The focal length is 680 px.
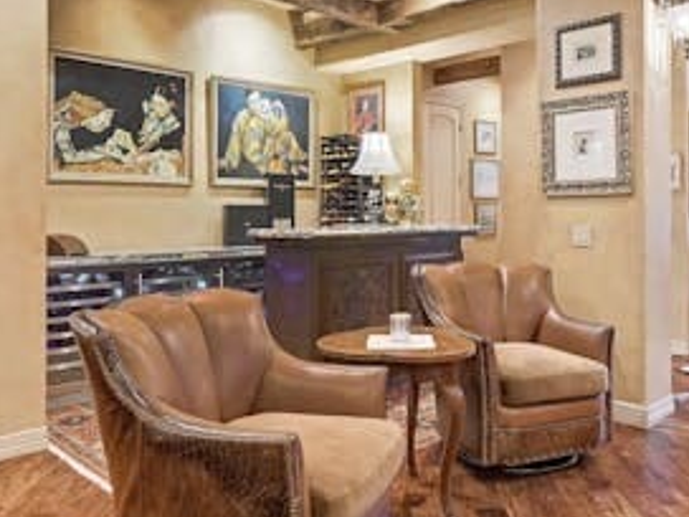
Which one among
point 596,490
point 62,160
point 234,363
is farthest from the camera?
point 62,160

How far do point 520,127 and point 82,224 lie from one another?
4.12 meters

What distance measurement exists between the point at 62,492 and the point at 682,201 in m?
4.88

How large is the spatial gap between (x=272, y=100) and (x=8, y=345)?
3538 mm

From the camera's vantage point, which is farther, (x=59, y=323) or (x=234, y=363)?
(x=59, y=323)

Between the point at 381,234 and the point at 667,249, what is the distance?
6.02 ft

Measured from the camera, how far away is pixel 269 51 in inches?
248

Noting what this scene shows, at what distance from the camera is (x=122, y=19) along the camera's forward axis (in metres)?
5.31

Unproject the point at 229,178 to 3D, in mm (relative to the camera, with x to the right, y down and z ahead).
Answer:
(-1004, -734, 6082)

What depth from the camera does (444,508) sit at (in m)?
2.78

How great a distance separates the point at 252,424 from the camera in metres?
2.44

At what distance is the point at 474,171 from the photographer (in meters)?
7.47

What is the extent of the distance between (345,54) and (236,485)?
512 centimetres

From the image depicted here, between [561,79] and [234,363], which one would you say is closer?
[234,363]

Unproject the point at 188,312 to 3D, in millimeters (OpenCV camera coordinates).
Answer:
(-558, 186, 2542)

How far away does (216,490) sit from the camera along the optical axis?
191 centimetres

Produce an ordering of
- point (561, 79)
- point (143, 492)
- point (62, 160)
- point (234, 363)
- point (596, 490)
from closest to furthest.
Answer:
point (143, 492) < point (234, 363) < point (596, 490) < point (561, 79) < point (62, 160)

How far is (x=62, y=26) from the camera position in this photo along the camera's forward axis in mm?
5003

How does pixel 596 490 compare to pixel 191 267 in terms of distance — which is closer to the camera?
pixel 596 490

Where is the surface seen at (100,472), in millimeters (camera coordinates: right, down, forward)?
(-1154, 1005, 3429)

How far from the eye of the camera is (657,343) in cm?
394

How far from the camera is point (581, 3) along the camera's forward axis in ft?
12.9

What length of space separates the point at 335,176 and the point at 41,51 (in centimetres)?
344
